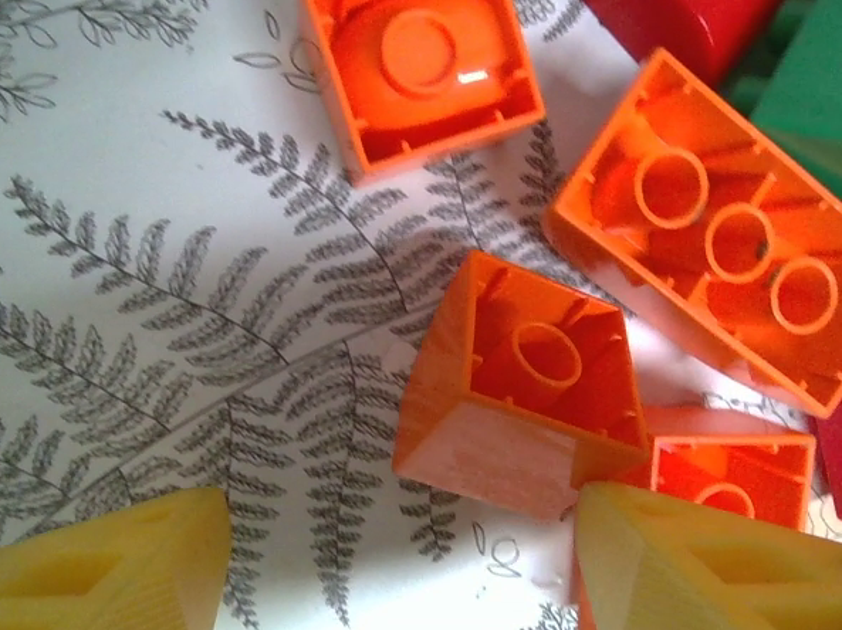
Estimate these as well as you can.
> Suppose the upside-down orange brick at <530, 378> gets packed so it sits right over the red brick at <686, 9>. In the photo, does the upside-down orange brick at <530, 378> move right or left?
Right.
> Would the claim 'the upside-down orange brick at <530, 378> sits to the left of the long orange brick at <714, 250> from the camera's view' be accurate?
Yes.
> Which way should the wrist shift in the image, right or left, to go from hovering above the long orange brick at <714, 250> to hovering above the square orange brick at <416, 51>?
Left.
